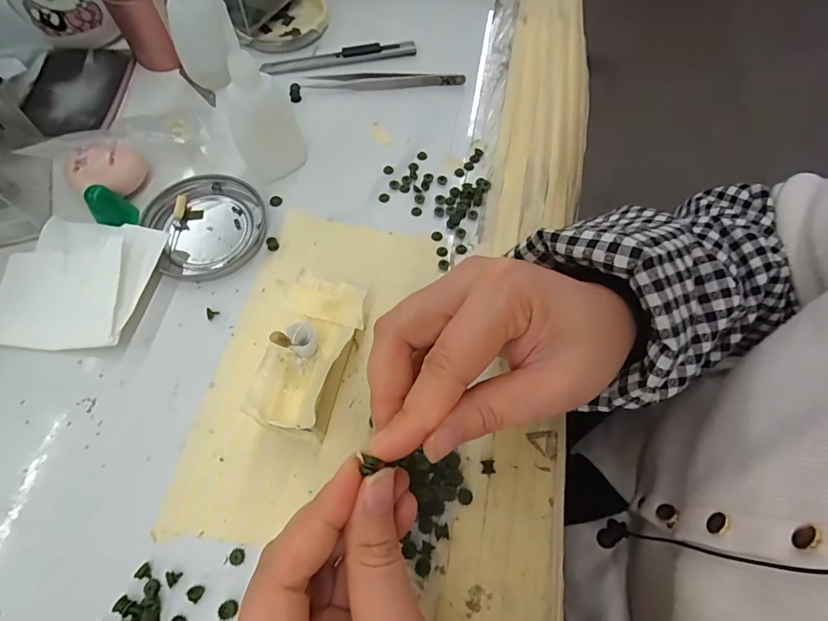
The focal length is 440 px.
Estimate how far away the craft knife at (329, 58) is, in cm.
36.4
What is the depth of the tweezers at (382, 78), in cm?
35.2
